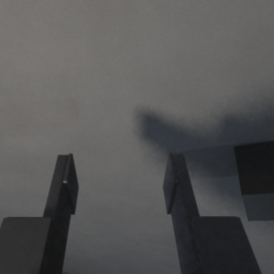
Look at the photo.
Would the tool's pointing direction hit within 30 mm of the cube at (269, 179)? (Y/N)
N
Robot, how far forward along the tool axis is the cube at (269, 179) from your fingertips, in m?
0.014
